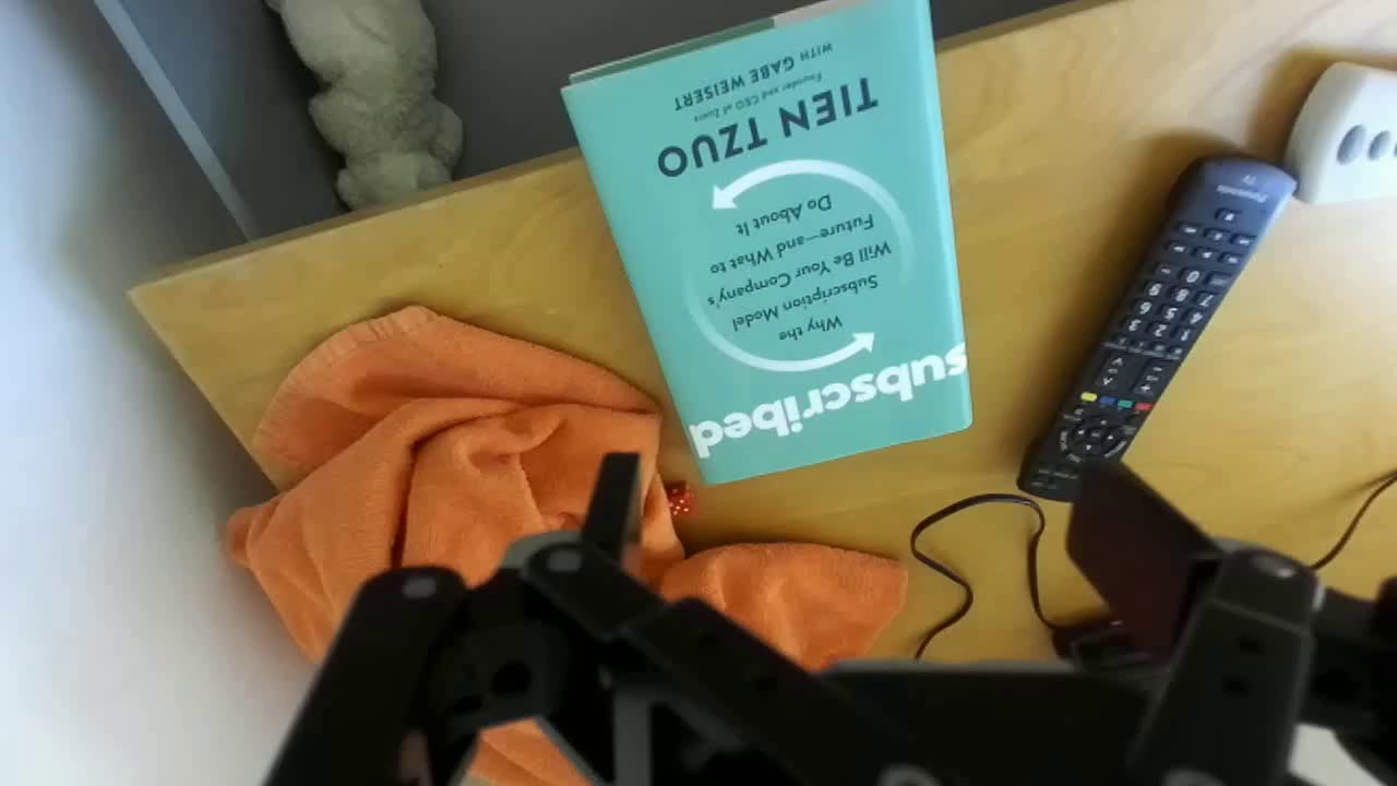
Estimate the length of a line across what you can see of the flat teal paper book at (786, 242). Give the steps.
True span ≈ 16.0 cm
Opposite edges: (629, 278), (950, 206)
Apparent span = √((950 - 629)² + (278 - 206)²) = 329 px
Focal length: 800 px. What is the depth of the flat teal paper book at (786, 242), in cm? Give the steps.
Depth = focal length · true span / apparent span = 800 · 16.0 / 329 = 38.9 cm
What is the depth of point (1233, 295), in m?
0.438
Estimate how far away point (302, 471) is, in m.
0.496
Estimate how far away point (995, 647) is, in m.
0.610
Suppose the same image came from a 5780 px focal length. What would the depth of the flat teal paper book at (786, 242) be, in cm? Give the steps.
Depth = focal length · true span / apparent span = 5780 · 16.0 / 329 = 281.1 cm
